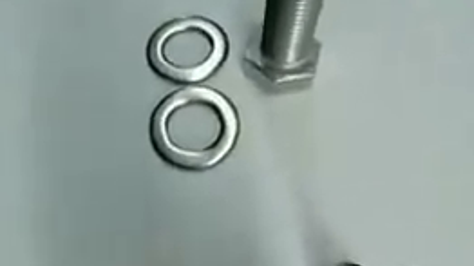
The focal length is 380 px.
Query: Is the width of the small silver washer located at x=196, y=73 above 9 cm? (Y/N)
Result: N.
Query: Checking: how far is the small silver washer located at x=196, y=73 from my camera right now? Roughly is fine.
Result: 6 in.
